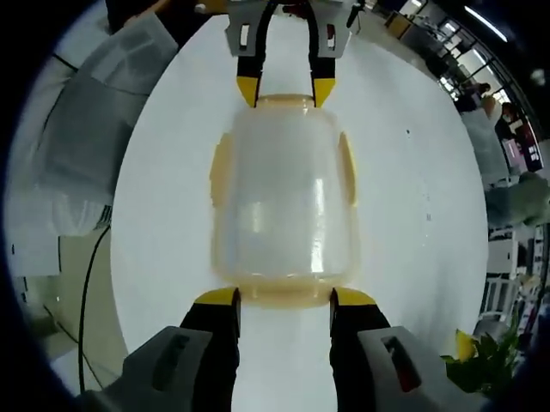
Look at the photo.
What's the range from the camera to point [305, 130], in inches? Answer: About 7.6in.
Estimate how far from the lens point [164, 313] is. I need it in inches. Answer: Point [164, 313] sits about 7.6in away.
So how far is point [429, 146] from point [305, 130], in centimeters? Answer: It's about 41.0cm.
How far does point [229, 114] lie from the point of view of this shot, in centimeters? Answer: It's roughly 26.2cm from the lens.
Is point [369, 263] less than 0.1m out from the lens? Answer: no
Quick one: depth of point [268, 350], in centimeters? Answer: 21.0cm.
